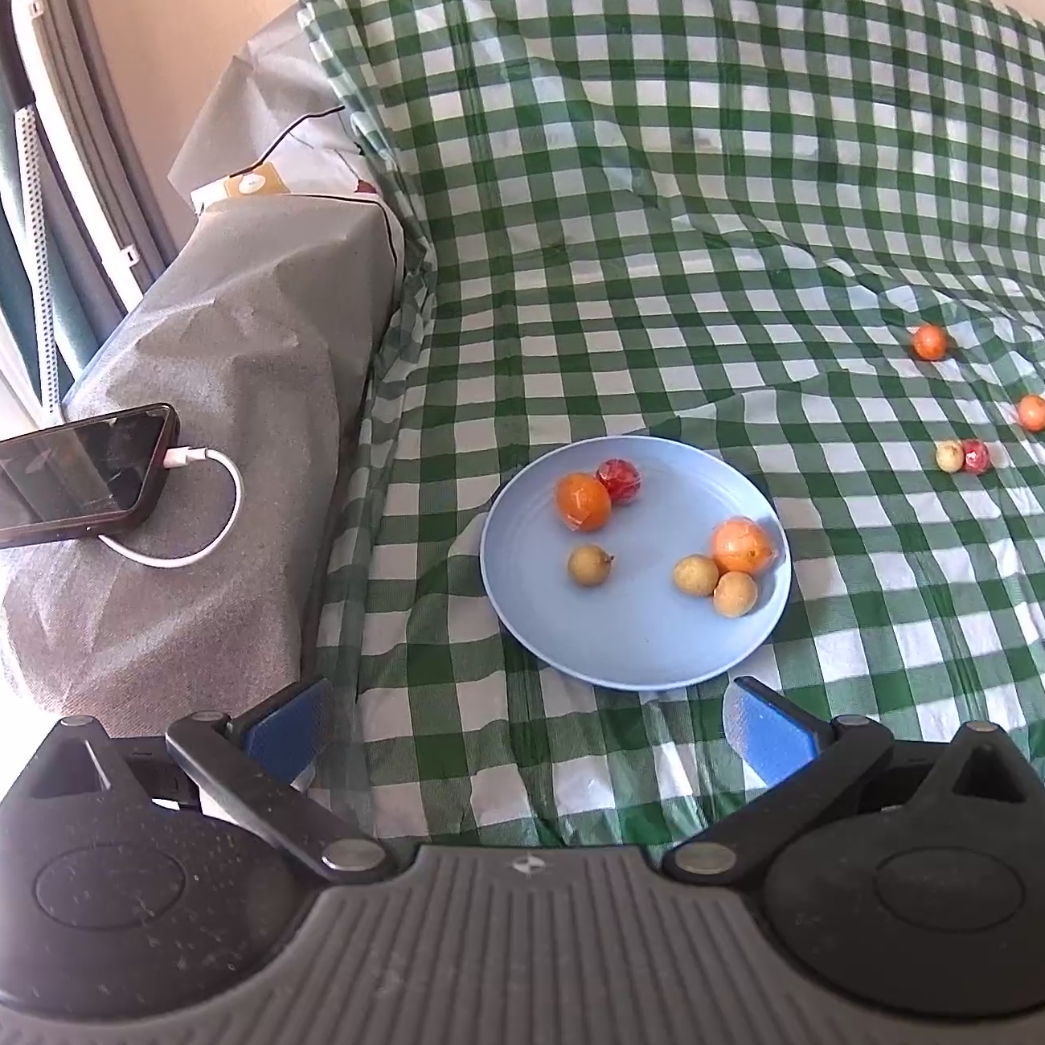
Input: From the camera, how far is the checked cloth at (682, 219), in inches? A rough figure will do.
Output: 23 inches
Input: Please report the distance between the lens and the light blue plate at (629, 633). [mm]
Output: 360 millimetres
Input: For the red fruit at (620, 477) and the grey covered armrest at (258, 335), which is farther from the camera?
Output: the red fruit
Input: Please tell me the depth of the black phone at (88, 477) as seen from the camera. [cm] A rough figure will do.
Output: 24 centimetres
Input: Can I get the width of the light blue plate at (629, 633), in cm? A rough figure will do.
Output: 20 centimetres
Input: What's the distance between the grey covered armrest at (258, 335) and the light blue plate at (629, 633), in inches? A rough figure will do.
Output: 12 inches
